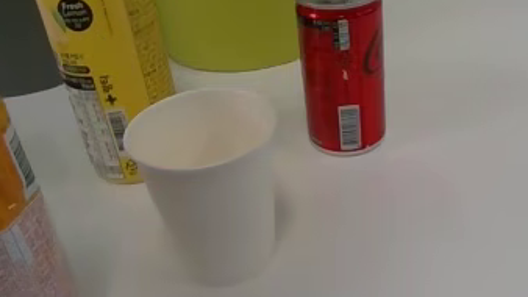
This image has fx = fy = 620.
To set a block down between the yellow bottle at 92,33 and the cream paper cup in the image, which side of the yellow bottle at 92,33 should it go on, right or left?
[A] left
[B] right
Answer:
[B]
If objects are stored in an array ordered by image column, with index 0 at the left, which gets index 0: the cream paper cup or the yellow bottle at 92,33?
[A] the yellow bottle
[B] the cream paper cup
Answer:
[A]
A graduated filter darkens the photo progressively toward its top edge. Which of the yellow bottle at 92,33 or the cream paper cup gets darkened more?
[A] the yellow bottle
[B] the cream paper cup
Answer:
[A]
